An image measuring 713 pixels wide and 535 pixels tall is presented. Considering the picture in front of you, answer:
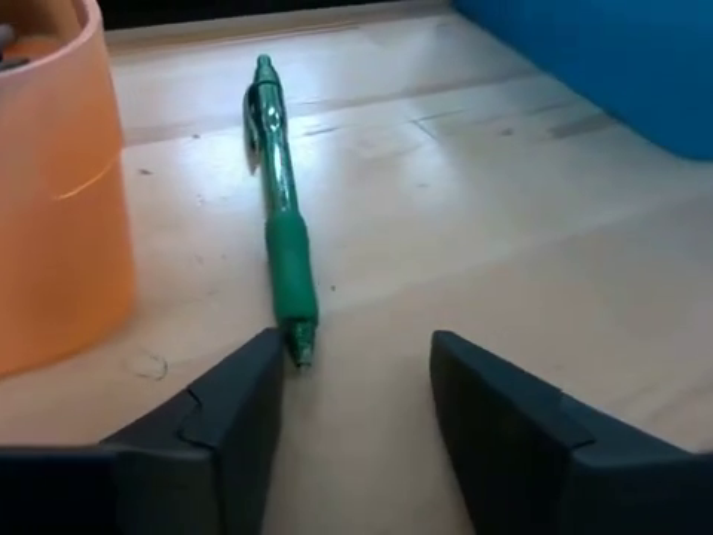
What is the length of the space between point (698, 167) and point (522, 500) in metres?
0.172

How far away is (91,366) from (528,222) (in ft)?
0.420

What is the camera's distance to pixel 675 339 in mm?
130

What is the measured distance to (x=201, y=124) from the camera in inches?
6.56

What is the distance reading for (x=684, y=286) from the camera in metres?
0.143

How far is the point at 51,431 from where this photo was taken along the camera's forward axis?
0.298ft

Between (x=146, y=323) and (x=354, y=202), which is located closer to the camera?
(x=146, y=323)

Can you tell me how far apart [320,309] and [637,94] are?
15.8cm

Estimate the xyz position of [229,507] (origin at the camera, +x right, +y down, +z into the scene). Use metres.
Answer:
(-0.016, 0.031, 0.061)

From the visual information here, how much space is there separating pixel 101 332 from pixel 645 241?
0.514ft

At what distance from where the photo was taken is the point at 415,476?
97mm

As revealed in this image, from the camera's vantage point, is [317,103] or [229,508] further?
[317,103]

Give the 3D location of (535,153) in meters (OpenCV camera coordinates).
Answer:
(0.065, -0.041, 0.180)

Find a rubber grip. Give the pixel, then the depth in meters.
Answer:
[285, 237], 0.121 meters

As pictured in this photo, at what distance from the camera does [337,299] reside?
12.4 centimetres

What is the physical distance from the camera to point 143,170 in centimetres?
14.7

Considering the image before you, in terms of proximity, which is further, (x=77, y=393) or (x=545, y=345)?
(x=545, y=345)

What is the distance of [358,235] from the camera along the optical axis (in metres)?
0.140
